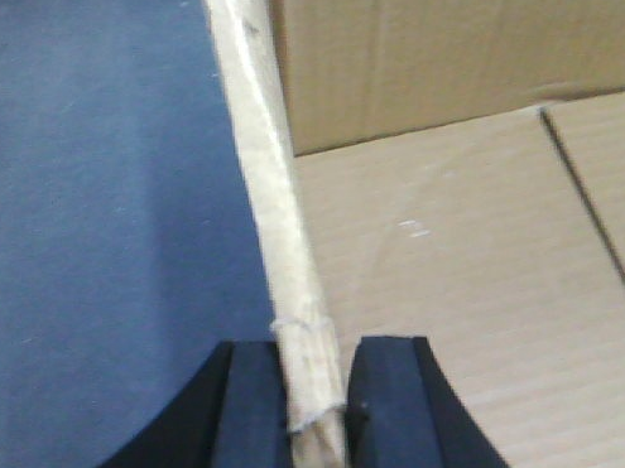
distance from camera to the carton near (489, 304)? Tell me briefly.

The estimated depth of the carton near (489, 304) from the camera is 292 mm.

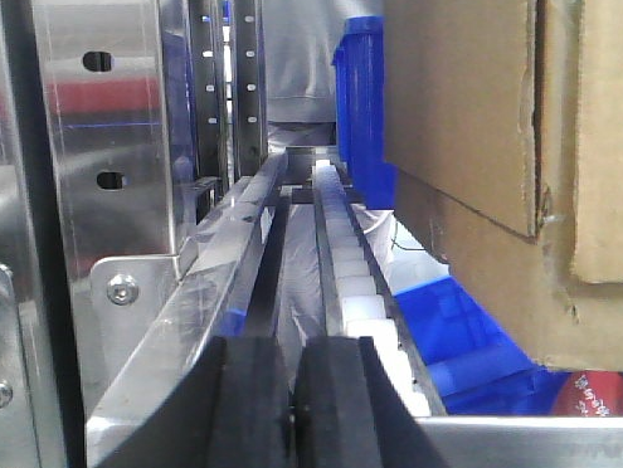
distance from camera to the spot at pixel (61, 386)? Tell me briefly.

The estimated depth of the spot at pixel (61, 386) from the camera is 290 mm.

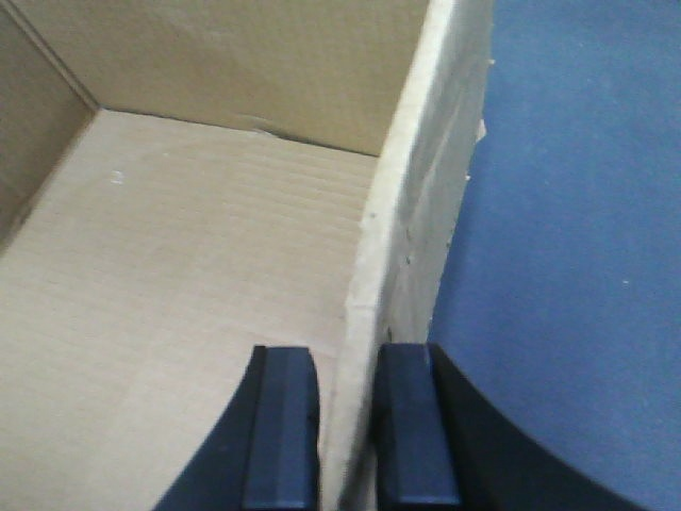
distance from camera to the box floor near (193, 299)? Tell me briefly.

The estimated depth of the box floor near (193, 299) from the camera is 307 mm.

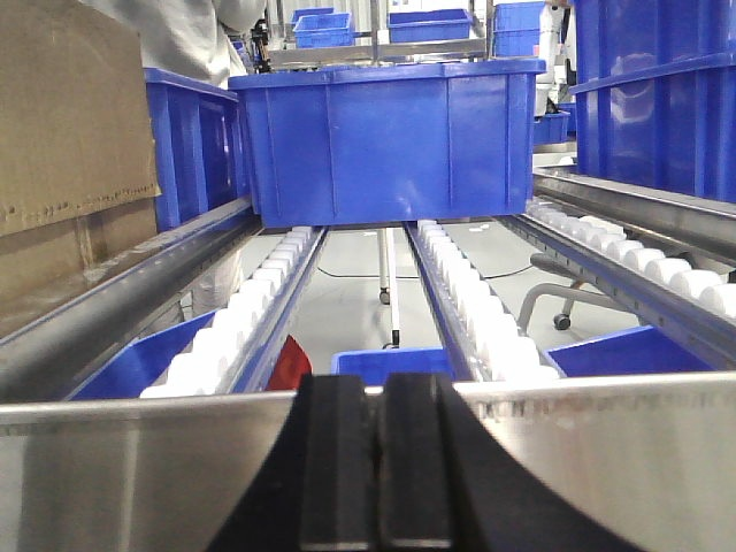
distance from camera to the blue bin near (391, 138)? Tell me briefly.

The estimated depth of the blue bin near (391, 138) from the camera is 668 mm.

